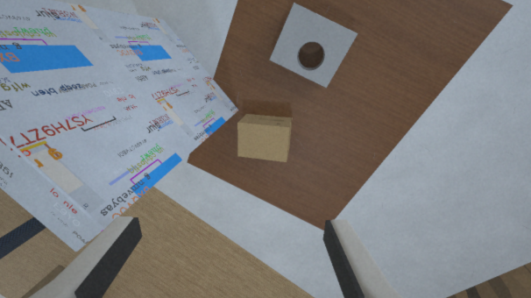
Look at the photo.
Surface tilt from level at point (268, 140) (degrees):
0
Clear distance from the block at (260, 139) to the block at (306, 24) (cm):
6.0
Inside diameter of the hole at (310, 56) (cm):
3.0
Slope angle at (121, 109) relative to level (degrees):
90
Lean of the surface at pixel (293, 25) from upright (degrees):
90
